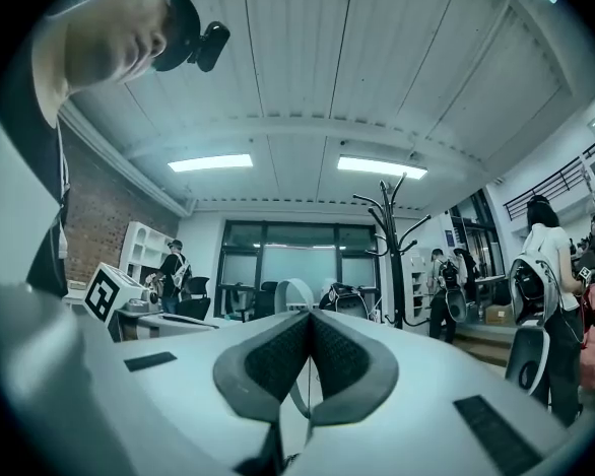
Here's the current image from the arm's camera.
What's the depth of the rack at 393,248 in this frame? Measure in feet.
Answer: 2.0 feet
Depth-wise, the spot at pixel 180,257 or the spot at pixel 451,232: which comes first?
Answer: The spot at pixel 180,257
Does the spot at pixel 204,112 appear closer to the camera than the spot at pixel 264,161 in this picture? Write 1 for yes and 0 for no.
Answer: 1
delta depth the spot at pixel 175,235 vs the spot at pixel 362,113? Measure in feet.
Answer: 6.2 feet
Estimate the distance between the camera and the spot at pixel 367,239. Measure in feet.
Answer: 11.4 feet
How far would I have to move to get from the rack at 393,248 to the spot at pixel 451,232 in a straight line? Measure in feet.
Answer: 14.7 feet
